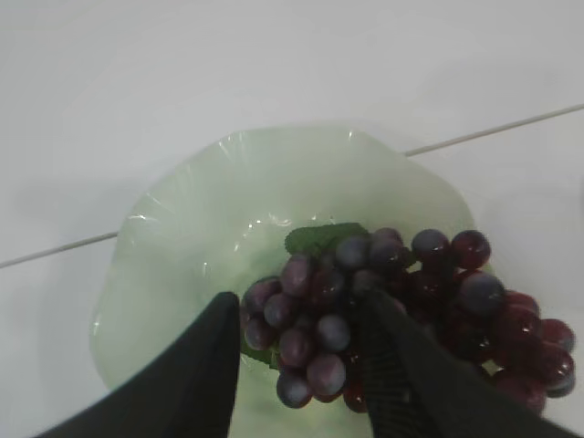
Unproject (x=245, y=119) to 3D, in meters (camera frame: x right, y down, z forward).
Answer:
(-0.038, -0.068, 0.366)

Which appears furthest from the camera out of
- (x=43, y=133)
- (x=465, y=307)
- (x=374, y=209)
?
(x=43, y=133)

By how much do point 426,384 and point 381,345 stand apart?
0.021 m

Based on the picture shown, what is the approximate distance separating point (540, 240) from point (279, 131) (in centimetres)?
19.3

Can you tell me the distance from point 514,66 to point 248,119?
8.88 inches

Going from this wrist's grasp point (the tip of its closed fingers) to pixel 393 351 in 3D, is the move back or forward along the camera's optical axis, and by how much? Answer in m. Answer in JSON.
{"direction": "back", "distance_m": 0.031}

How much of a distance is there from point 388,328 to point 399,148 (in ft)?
0.879

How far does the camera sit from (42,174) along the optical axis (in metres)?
0.351

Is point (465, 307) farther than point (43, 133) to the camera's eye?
No

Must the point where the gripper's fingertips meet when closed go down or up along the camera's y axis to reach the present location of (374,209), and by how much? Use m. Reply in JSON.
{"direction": "up", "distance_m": 0.032}

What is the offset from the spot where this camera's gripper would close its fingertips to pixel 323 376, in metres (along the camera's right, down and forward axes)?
(0.012, 0.048, 0.097)

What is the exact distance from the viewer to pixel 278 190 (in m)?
0.304

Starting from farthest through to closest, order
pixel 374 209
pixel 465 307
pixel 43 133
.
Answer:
pixel 43 133
pixel 374 209
pixel 465 307

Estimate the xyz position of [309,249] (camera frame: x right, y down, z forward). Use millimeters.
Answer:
(10, 26, 251)

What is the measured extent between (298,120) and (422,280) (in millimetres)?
183

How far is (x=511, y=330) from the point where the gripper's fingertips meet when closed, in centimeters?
11.6

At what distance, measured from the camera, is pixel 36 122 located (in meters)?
0.373

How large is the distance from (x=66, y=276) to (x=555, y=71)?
16.14 inches

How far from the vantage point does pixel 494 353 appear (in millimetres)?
191

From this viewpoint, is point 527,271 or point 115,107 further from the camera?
point 115,107

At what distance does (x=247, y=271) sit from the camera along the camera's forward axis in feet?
1.003

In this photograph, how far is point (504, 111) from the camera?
1.175ft

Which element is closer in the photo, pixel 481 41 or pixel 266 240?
pixel 266 240

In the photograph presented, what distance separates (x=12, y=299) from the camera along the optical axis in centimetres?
30.8

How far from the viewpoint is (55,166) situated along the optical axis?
13.92 inches

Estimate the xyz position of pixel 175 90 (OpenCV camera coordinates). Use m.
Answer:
(-0.099, -0.096, 0.382)

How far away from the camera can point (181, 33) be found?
41.1 cm
